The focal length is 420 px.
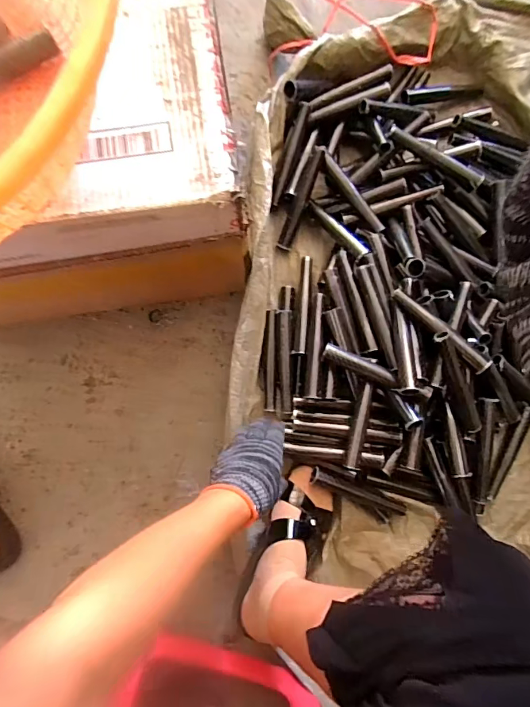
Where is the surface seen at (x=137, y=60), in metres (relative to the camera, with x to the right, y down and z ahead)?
(-0.114, -0.263, 0.376)

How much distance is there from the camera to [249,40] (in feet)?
2.29

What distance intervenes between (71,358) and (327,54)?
588 mm

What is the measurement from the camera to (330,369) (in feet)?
1.94

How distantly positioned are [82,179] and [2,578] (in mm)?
556

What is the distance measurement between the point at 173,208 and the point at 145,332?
31.4cm

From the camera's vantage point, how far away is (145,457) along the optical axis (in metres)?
0.63

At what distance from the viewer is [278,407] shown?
24.37 inches

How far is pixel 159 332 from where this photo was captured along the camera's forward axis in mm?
648

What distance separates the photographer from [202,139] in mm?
370

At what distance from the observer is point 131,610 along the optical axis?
28.0 cm

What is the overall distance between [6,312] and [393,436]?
571mm

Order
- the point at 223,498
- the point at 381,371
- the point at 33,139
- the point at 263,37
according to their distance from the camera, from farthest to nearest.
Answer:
the point at 263,37 → the point at 381,371 → the point at 223,498 → the point at 33,139

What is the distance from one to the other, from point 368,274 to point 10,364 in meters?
0.55

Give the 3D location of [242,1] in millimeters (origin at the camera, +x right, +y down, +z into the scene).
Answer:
(-38, -582, 694)

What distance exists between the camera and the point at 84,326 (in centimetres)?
63.8

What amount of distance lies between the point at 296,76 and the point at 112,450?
61.0cm

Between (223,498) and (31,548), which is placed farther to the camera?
(31,548)

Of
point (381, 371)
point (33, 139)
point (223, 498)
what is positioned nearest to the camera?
point (33, 139)

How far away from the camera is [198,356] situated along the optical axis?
2.125ft

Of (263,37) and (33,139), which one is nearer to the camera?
(33,139)

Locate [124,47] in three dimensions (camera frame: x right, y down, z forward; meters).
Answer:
(-0.126, -0.274, 0.377)

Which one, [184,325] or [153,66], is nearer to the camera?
[153,66]
